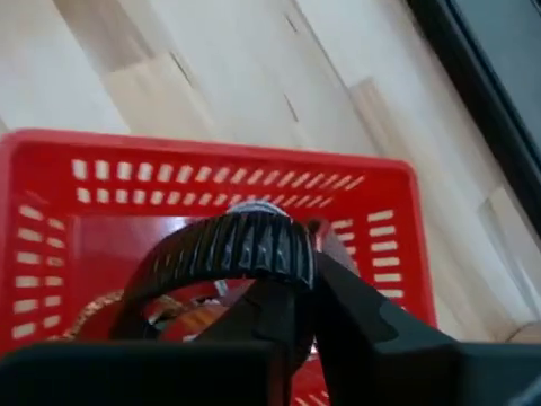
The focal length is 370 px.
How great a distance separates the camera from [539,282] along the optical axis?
0.273m

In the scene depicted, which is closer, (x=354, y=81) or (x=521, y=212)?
(x=354, y=81)

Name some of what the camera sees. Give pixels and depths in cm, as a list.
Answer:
- red bin [20,236]: 11.1 cm

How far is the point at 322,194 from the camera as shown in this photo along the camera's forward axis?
0.174 meters

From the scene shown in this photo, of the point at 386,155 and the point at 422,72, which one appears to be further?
the point at 422,72

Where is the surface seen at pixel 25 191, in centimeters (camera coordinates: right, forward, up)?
(-7.5, 11.0, 0.4)

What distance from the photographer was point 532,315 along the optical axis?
26.4 centimetres

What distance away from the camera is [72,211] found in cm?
14.9

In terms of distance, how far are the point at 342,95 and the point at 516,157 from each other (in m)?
0.150

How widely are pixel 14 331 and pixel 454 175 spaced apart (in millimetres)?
262

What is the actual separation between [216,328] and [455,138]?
0.849ft

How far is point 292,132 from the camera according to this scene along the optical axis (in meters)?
0.211

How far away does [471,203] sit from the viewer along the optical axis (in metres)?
0.260

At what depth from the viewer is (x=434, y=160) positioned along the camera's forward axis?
253 mm

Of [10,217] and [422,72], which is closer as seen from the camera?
[10,217]

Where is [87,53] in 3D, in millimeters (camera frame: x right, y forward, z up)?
(-87, 173, 71)

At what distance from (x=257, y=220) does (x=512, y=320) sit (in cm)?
24.8

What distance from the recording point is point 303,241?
0.093m
